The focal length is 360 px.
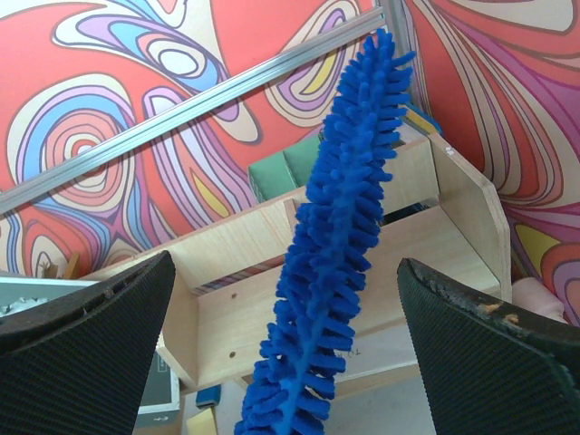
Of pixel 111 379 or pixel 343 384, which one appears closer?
pixel 111 379

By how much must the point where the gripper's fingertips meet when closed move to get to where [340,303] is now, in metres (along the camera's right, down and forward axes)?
(0.036, 0.037, 0.090)

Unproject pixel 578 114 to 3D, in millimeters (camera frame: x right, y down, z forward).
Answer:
(282, -104, 347)

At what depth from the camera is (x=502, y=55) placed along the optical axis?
1.340 feet

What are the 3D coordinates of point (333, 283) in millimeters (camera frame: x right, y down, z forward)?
(30, 42, 242)

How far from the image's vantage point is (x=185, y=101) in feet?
2.07

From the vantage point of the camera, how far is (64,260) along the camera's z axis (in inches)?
32.22

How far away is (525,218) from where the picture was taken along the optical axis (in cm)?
51.3

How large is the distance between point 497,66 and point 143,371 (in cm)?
48.8

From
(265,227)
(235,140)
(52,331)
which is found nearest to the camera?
(52,331)

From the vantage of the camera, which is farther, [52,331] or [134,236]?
[134,236]

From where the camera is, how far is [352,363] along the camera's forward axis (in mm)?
494

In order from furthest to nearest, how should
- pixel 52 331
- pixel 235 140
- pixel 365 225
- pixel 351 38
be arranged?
pixel 235 140
pixel 351 38
pixel 365 225
pixel 52 331

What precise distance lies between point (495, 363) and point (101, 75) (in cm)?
72.8

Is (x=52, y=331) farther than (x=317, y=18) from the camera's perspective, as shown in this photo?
No

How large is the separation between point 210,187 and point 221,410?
1.478 ft

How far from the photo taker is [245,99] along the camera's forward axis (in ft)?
2.27

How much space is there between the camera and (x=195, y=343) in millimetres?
471

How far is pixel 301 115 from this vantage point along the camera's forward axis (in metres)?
0.73

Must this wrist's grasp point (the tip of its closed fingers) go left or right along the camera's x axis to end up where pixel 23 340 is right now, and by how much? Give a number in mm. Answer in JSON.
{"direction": "left", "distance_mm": 49}

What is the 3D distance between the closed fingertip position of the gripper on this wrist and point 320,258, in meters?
0.10

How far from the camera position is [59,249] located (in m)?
0.80

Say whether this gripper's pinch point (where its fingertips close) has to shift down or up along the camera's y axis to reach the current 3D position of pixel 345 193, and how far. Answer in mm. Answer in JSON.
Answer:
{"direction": "up", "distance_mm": 38}

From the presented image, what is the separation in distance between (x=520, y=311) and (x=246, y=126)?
686 mm

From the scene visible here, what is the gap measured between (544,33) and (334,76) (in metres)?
0.39

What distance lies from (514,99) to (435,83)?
197 mm

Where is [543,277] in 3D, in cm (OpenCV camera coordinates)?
(38.9, 8.6, 54.4)
